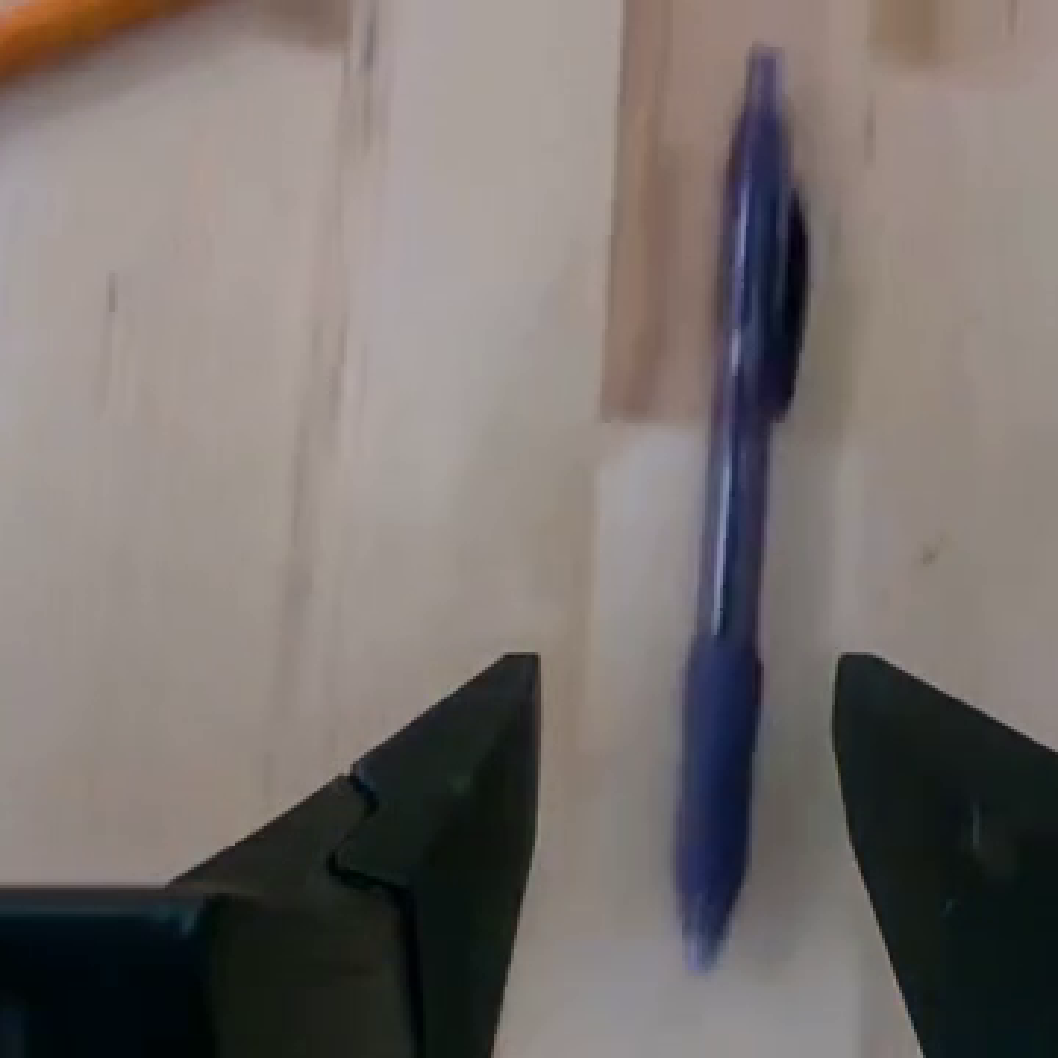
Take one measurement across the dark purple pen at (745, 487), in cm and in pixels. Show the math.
Real size ≈ 14.5 cm
Opposite edges: (706, 969), (780, 61)
Size in pixels = √((780 − 706)² + (969 − 61)²) = 911 px
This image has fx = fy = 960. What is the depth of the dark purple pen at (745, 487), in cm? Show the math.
Distance from the camera = focal length × real size / size in pixels = 960 × 14.5 / 911 = 15.3 cm
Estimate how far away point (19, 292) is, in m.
0.137
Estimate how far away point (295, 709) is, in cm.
13.5
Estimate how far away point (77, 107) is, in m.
0.142
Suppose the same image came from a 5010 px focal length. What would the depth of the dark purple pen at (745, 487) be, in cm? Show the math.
Distance from the camera = focal length × real size / size in pixels = 5010 × 14.5 / 911 = 79.7 cm
